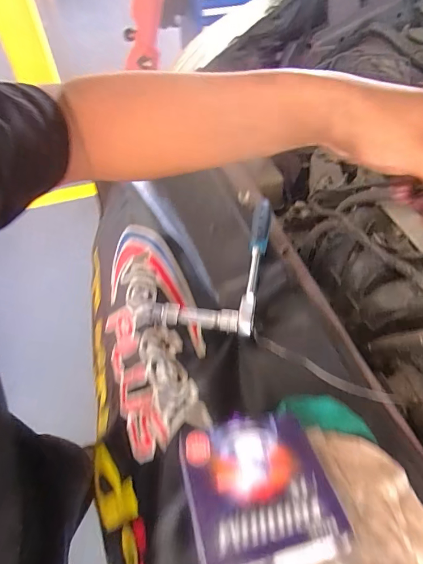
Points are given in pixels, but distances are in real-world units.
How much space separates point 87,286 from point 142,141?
62.5 cm

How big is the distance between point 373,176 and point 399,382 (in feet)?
1.22

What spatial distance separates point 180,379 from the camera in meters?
0.37

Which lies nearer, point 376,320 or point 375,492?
point 375,492

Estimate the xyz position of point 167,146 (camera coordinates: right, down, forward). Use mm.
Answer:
(-37, -115, 333)

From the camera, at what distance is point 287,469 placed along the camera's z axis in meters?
0.29

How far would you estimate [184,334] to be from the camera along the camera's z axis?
403 millimetres

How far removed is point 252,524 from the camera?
0.26 metres

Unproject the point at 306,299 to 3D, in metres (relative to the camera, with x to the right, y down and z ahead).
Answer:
(0.103, 0.019, 0.415)

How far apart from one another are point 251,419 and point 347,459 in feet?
0.28

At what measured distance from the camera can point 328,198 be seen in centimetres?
65.6

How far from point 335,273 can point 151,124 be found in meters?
0.37

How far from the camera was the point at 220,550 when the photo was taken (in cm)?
24.8

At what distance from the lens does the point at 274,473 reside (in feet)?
0.94

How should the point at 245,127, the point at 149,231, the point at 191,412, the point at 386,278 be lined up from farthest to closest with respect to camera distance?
the point at 386,278 > the point at 149,231 > the point at 191,412 > the point at 245,127

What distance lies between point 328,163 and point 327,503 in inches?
25.54

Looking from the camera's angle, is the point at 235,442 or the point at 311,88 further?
the point at 235,442

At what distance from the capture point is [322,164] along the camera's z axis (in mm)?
766

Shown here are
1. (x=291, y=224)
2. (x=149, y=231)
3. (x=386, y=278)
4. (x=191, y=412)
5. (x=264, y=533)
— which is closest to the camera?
(x=264, y=533)

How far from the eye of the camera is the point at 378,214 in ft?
2.02

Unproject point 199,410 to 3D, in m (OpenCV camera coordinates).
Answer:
(-0.011, 0.114, 0.341)

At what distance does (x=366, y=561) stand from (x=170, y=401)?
0.19 m
